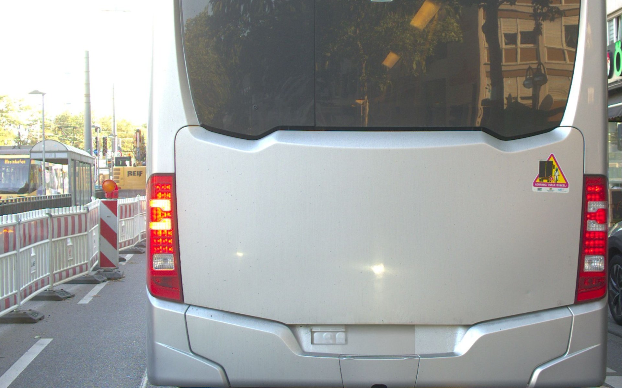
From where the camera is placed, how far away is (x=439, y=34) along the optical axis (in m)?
5.77

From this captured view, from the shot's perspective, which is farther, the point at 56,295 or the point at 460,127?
the point at 56,295

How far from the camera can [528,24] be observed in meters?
5.78

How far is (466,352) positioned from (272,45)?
188 cm

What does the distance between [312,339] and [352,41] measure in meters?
1.56

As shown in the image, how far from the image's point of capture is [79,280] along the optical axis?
14.8m

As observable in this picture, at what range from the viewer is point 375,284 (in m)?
5.77

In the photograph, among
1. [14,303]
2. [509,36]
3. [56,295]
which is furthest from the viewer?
[56,295]

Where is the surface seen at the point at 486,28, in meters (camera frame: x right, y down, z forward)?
(0.92, -0.84, 5.77)

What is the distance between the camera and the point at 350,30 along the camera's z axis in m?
5.75

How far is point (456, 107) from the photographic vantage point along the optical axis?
18.8 ft

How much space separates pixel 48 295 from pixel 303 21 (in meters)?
8.54

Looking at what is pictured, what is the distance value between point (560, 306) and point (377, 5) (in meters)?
1.84

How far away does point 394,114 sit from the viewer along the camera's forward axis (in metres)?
5.73

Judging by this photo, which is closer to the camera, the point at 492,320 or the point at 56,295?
the point at 492,320

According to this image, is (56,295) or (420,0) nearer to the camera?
(420,0)

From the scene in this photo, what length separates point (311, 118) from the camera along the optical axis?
5808mm

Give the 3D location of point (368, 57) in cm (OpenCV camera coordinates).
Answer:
(31, -68, 573)

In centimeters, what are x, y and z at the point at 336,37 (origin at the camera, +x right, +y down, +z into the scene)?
(14, -79, 577)

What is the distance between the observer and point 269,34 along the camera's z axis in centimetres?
575

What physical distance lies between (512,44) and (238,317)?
6.62 feet

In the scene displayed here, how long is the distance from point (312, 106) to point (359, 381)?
4.75ft

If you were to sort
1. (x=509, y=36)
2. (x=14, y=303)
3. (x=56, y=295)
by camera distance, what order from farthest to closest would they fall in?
1. (x=56, y=295)
2. (x=14, y=303)
3. (x=509, y=36)
